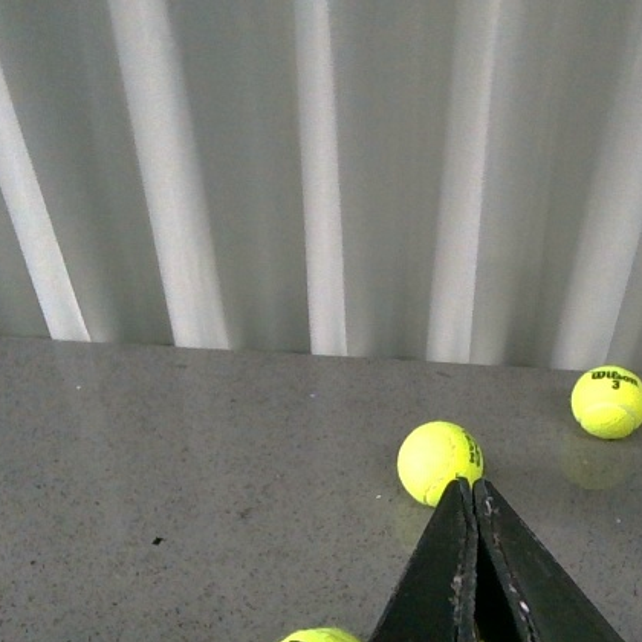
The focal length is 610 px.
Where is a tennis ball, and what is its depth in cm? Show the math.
Location: (437, 454)
Endpoints: (402, 481), (472, 437)
Apparent span = sqrt((472 - 402)^2 + (481 - 437)^2) = 83 px
Physical span: about 6.4 cm
Distance from the camera = focal length * physical span / apparent span = 610 * 6.4 / 83 = 47.0 cm
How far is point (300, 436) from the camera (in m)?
0.560
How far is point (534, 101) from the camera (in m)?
0.548
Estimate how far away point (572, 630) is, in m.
0.067
